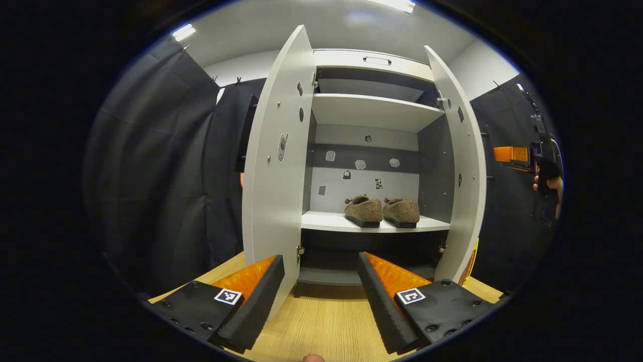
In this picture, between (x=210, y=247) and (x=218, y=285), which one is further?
(x=210, y=247)

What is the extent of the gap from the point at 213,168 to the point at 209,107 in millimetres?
519

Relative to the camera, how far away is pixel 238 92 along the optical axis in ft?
3.069

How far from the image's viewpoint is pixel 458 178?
371 mm

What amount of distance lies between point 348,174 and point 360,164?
0.244 ft

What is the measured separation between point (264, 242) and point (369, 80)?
28.50 inches

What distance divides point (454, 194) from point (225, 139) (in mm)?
1251

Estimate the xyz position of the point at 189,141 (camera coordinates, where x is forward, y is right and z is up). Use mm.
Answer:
(726, -812, 295)

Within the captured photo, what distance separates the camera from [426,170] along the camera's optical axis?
0.599 metres

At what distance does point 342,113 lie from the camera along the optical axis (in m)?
0.605

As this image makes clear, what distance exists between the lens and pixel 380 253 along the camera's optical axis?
0.652 metres

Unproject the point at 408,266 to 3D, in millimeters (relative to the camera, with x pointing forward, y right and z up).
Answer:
(491, 352, -379)

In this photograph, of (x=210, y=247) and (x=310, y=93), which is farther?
(x=210, y=247)

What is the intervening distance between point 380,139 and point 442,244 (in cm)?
57.9

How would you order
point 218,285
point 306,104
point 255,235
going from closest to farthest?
point 218,285, point 255,235, point 306,104

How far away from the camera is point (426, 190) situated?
599mm

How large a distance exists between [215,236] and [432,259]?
3.917 feet

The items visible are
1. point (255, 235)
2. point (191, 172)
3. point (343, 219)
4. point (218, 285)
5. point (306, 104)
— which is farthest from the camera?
point (191, 172)

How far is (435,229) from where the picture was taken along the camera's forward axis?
15.63 inches

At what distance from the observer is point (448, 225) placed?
391 mm

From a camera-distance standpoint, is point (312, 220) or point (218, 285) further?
point (312, 220)

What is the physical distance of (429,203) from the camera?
564 millimetres

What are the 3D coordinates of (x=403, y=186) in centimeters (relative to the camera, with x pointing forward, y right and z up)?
(68.6, 38.9, -1.8)
